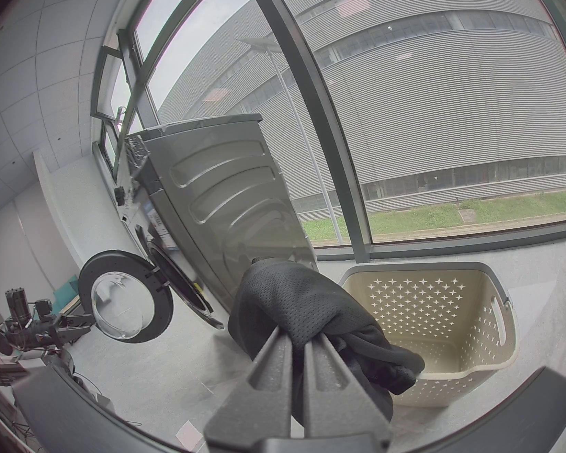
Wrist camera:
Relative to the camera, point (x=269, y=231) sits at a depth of 50.0 cm.
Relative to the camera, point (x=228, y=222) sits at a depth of 39.8 cm.
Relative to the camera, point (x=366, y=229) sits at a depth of 86.9 cm.
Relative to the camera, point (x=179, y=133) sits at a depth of 31.6 cm.
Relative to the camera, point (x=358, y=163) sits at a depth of 77.8 cm.
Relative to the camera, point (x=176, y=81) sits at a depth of 104.6 cm.
